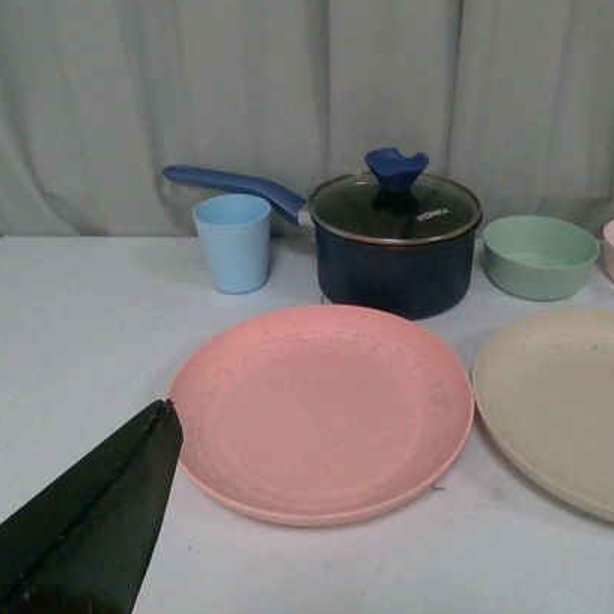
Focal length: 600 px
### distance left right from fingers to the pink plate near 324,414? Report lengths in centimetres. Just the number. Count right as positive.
-3.4

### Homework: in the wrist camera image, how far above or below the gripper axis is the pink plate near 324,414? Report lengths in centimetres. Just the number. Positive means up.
-25.8

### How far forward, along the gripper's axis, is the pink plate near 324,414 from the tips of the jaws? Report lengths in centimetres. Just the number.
27.8

